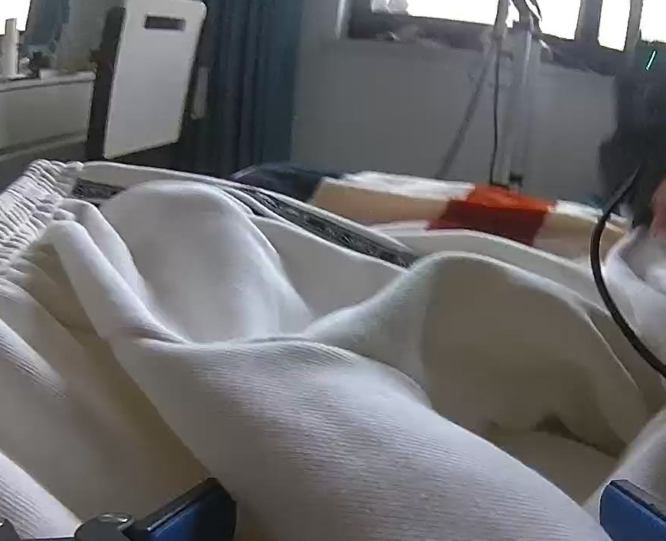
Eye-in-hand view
### Looking at this photo, what's the depth of the surface at (x=351, y=25)?
1.81m

### Looking at this photo, what's the depth of the surface at (x=278, y=116)?
1.84m

### Looking at this photo, what's the depth of the surface at (x=570, y=79)?
1.57m

### Looking at this photo, what's the depth of the surface at (x=566, y=148)?
1.60m

